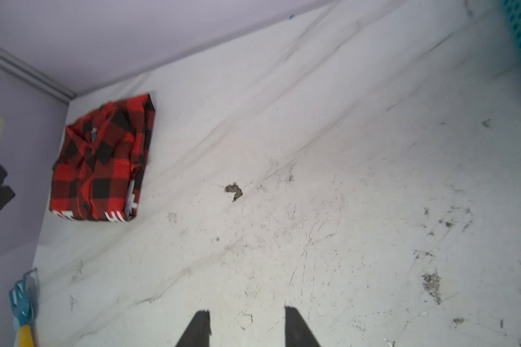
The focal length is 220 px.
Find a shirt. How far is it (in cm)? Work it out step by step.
Pixel: (98, 167)
Opposite edges: (89, 220), (111, 102)
Span in the image = √((111 − 89)² + (220 − 102)²) = 120 px
Actual span ≈ 21.8 cm
Depth = focal length × actual span / span in the image = 220 × 21.8 / 120 = 40.0 cm
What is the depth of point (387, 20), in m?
0.30
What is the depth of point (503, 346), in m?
0.20
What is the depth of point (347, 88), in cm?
30.8
